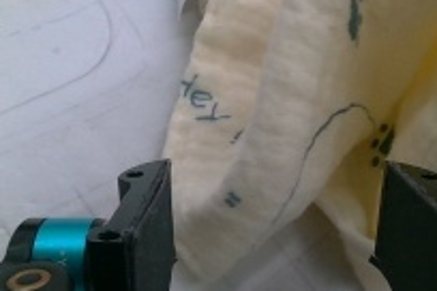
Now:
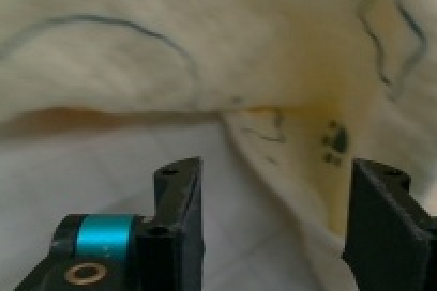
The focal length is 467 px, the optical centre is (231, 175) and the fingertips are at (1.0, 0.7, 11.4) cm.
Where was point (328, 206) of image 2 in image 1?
[367, 211]
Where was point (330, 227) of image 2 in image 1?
[367, 232]
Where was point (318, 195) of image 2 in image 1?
[355, 200]
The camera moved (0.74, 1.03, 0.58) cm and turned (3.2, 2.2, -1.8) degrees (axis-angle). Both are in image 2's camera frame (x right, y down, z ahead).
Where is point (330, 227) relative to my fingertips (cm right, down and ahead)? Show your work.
Same point in image 1: (367, 232)
Lens distortion: small
Corrected for the turn = (367, 232) rotated by (-3.2, -2.2, 1.8) degrees = (347, 262)
Shift in y = 262 - 227 = 35 px
Pixels from centre = 262 - 175 = 87 px
Depth = (focal length * move down - pixels from centre * move ahead) / shift = (467 * 1.03 - 87 * 0.58) / 35 = (481.01 - 50.46) / 35 = 430.55 / 35 = 12.3 cm
Right of the camera = (x - centre x) * depth / focal length = (330 - 231) * 12.3 / 467 = 2.6 cm
Down from the camera = (y - centre y) * depth / focal length = (227 - 175) * 12.3 / 467 = 1.4 cm
From the fingertips = (right, down, depth) - fingertips = (2.6, 1.4, 12.3) - (1.0, 0.7, 11.4) = (1.6, 0.7, 0.9) cm
Is that point where the fingertips would close? maybe
